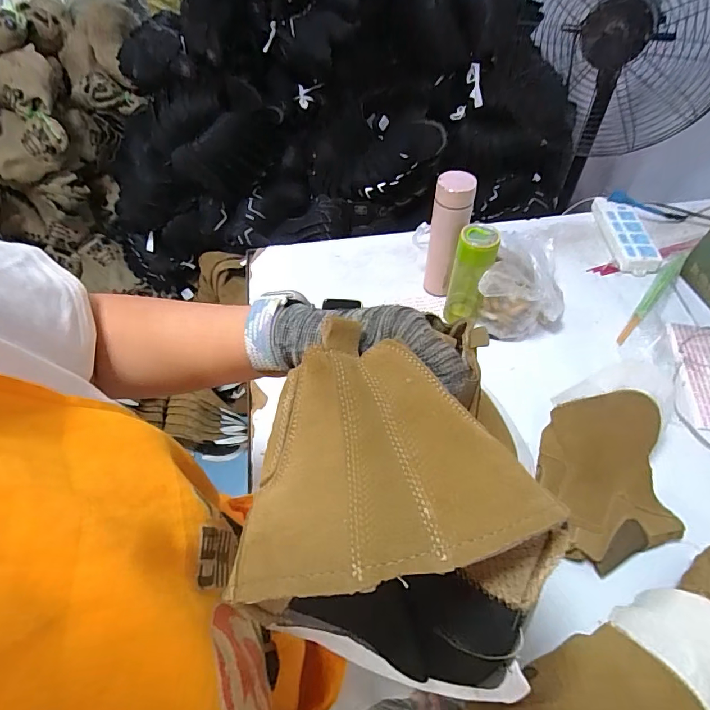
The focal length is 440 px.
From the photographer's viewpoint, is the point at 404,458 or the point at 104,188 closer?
the point at 404,458

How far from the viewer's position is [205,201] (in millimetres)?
1696

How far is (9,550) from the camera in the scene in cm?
17.2

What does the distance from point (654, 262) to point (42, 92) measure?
6.711 feet

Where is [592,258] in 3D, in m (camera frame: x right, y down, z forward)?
(0.521, -0.211, 0.968)

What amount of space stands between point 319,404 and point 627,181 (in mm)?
1498

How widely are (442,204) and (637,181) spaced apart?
963 mm

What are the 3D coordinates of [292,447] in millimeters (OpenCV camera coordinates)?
(-34, 51, 245)

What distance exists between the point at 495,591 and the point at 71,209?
6.929 feet

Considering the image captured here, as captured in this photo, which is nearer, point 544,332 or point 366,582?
point 366,582

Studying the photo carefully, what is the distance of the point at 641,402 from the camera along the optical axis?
57.3 centimetres

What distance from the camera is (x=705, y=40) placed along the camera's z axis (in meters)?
1.017

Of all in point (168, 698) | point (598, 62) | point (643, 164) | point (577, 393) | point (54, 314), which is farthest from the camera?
point (643, 164)

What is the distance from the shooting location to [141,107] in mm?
1850

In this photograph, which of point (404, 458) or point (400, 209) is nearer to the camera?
point (404, 458)

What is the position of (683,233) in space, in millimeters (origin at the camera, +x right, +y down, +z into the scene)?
(764, -283, 1029)

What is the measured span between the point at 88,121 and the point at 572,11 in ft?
5.919

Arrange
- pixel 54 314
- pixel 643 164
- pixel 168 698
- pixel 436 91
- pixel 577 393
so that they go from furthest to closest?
pixel 436 91 → pixel 643 164 → pixel 577 393 → pixel 54 314 → pixel 168 698

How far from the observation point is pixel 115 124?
72.04 inches

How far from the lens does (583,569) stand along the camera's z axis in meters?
0.575

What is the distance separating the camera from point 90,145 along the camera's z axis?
74.85 inches

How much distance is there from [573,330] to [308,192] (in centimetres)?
125.5

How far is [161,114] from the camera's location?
66.12 inches
